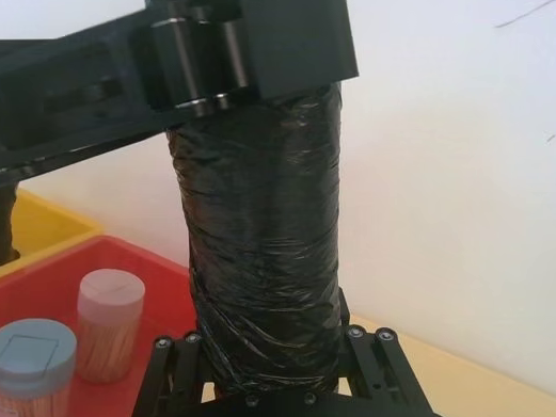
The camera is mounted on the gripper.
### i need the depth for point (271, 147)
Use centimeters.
That's 9.6 cm.

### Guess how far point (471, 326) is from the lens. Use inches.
Approximately 14.4 in.

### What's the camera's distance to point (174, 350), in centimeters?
Roughly 14.3 cm from the viewpoint.

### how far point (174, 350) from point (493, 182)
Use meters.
The distance is about 0.290 m.

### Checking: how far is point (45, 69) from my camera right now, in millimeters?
Roughly 77 mm from the viewpoint.

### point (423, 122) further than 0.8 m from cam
No

